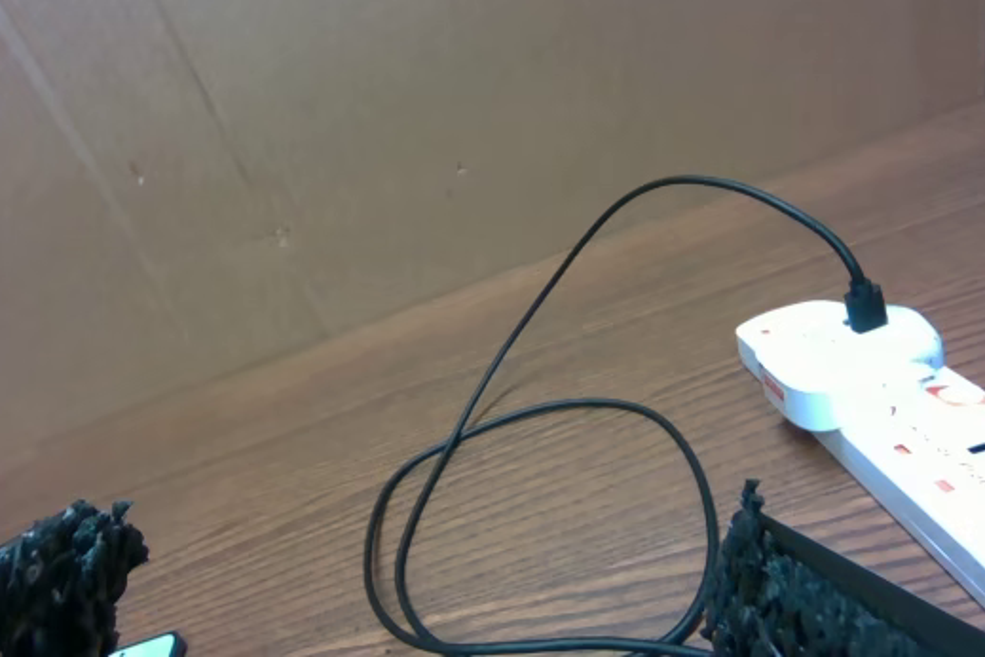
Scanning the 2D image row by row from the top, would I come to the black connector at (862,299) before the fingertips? Yes.
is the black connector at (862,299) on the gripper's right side Yes.
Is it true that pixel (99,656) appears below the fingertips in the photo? Yes.
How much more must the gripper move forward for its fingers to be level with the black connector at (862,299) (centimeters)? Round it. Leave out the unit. 18
